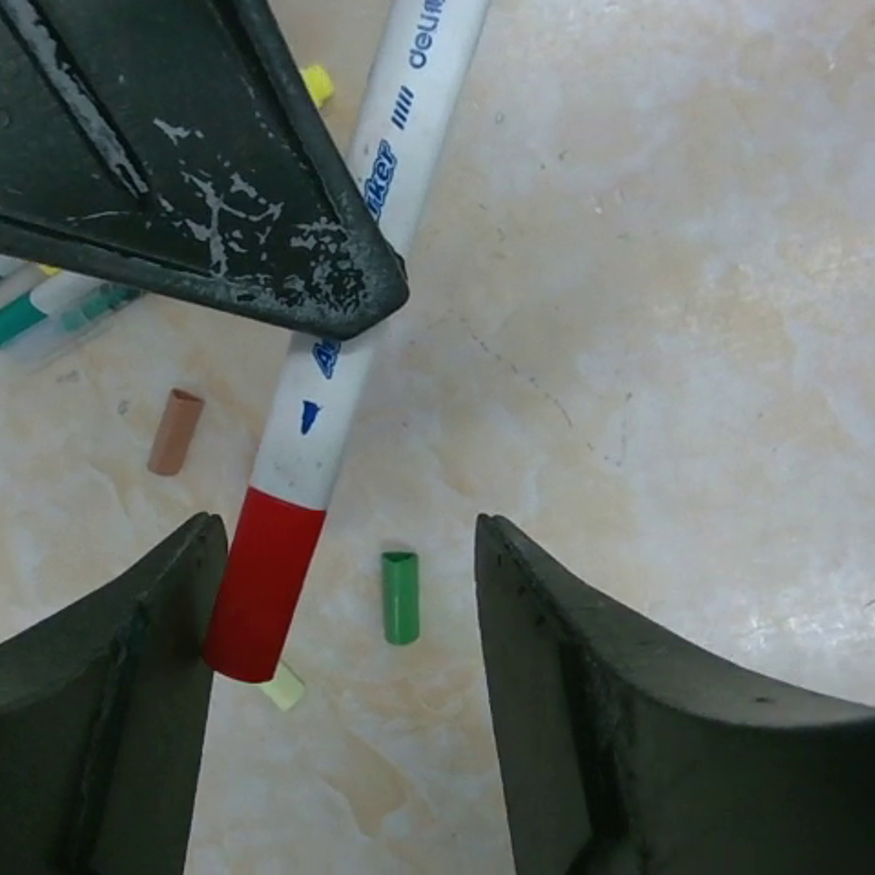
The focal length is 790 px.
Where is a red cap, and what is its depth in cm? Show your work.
Position in the image: (281, 527)
Edges: (225, 578), (297, 600)
Apparent size = sqrt((297 - 225)^2 + (600 - 578)^2) = 75 px
Actual size ≈ 1.1 cm
Depth = focal length * actual size / apparent size = 790 * 1.1 / 75 = 11.6 cm
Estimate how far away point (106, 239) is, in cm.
9.4
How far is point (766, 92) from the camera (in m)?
0.220
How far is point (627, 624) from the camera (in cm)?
9.4
